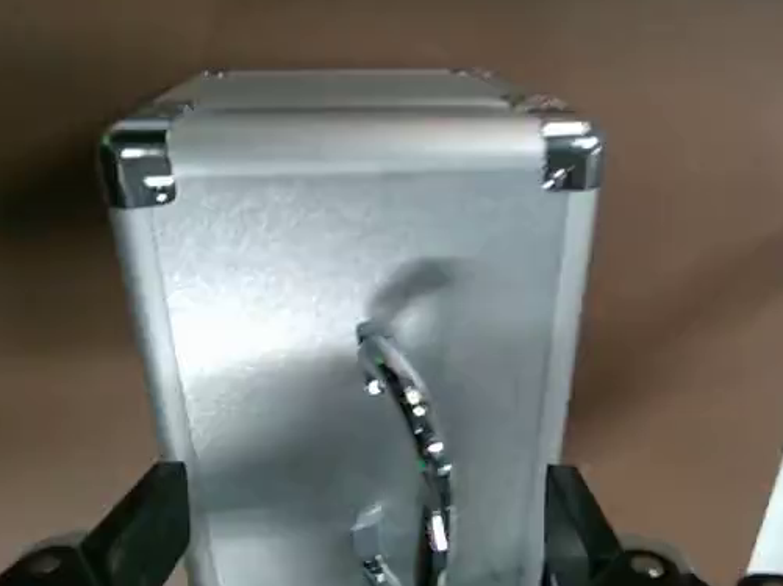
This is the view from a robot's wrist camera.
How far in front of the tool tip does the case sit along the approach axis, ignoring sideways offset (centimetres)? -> Roughly 5 cm.
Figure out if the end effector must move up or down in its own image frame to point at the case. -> Up.
